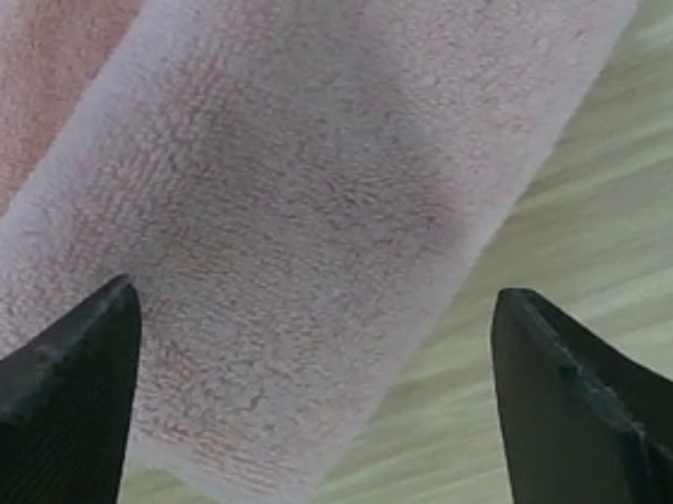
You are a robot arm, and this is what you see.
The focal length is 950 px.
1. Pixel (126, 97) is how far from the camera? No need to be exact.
roughly 17 cm
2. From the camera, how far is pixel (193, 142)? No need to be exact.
roughly 17 cm
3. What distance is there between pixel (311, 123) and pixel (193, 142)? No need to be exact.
roughly 2 cm
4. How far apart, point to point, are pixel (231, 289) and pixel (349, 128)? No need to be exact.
roughly 4 cm
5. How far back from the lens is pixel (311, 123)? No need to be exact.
roughly 17 cm
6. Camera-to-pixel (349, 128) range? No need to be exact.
roughly 17 cm
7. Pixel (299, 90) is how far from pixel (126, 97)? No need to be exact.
roughly 3 cm
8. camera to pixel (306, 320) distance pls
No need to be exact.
roughly 18 cm
